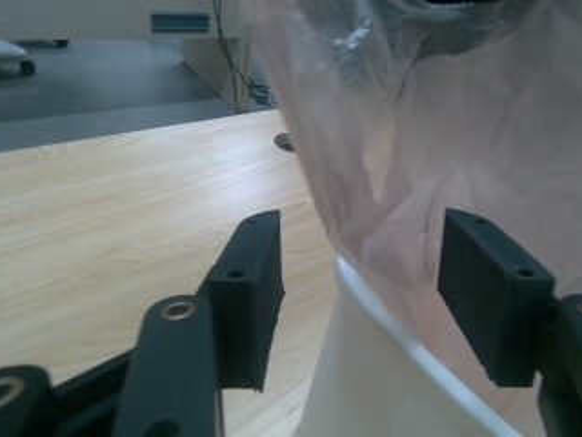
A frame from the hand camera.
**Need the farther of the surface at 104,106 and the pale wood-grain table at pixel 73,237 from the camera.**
The surface at 104,106

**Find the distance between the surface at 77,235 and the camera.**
32.9 centimetres

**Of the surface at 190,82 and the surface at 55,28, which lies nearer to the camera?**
The surface at 55,28

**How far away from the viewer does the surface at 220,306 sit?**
7.3 centimetres

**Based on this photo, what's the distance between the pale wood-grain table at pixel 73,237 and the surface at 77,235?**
0.3 centimetres

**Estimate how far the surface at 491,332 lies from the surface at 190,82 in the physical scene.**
201.6 centimetres

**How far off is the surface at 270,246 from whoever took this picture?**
8.7 centimetres

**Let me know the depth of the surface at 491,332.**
7.3 centimetres

